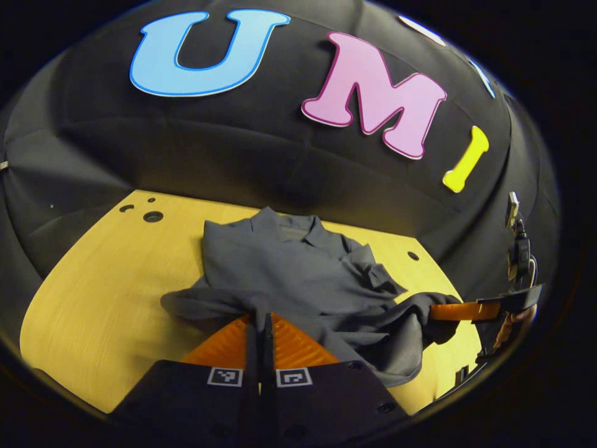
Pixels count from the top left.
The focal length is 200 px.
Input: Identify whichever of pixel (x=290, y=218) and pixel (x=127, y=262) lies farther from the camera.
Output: pixel (x=290, y=218)
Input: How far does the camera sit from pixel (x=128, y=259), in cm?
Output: about 26 cm
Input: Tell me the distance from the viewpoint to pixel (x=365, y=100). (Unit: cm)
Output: about 34 cm
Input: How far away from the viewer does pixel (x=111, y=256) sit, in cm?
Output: about 25 cm
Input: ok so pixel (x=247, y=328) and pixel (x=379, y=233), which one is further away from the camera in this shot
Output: pixel (x=379, y=233)
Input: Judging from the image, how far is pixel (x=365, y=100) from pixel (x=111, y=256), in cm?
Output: about 64 cm
